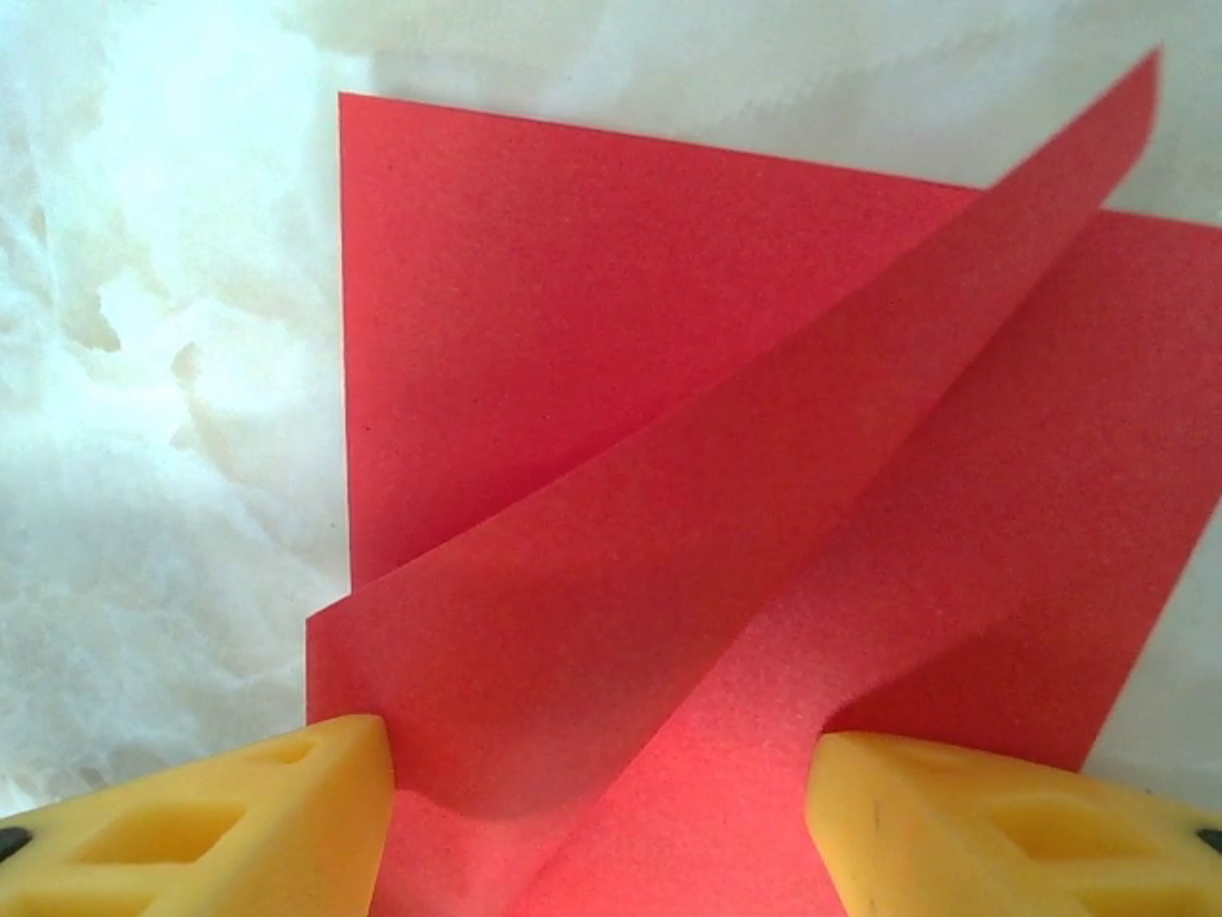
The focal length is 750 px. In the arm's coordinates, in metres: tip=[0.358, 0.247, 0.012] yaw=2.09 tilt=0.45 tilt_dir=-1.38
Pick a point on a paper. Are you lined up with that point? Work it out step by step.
Paper: at (669, 383)
Going straight down, the gripper lands at: (634, 724)
Offset right in the image ≈ 0.004 m
Offset up in the image ≈ 0.046 m
Image right, in the arm's axes = (cos(yaw), sin(yaw)) = (cos(2.09), sin(2.09)) = (-0.496, 0.868)
Image up, in the arm's axes = (-sin(yaw), cos(yaw)) = (-0.868, -0.496)
Move = offset right * image right + offset up * image up = 0.004 * (-0.496, 0.868) + 0.046 * (-0.868, -0.496) = (-0.042, -0.019) m
New position = tip + move = (0.358, 0.247) + (-0.042, -0.019) = (0.316, 0.228) m
Distance to move = sqrt((-0.042)^2 + (-0.019)^2) = 0.046 m
Lined up (within 0.02 m)? 0.046 >= 0.02, so no
